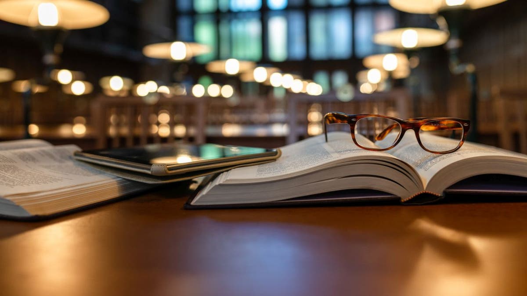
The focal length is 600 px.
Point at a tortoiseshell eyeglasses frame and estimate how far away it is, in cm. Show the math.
Location: (402, 125)
Endpoints: (324, 123), (467, 133)
Apparent span = sqrt((467 - 324)^2 + (133 - 123)^2) = 143 px
True span ≈ 13.6 cm
Depth = focal length * true span / apparent span = 600 * 13.6 / 143 = 57.1 cm
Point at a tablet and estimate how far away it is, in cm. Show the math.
Location: (176, 158)
Endpoints: (75, 158), (279, 155)
Apparent span = sqrt((279 - 75)^2 + (158 - 155)^2) = 204 px
True span ≈ 20.5 cm
Depth = focal length * true span / apparent span = 600 * 20.5 / 204 = 60.3 cm
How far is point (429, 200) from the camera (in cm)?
53.3
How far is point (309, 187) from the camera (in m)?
0.529
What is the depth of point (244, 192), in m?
0.530
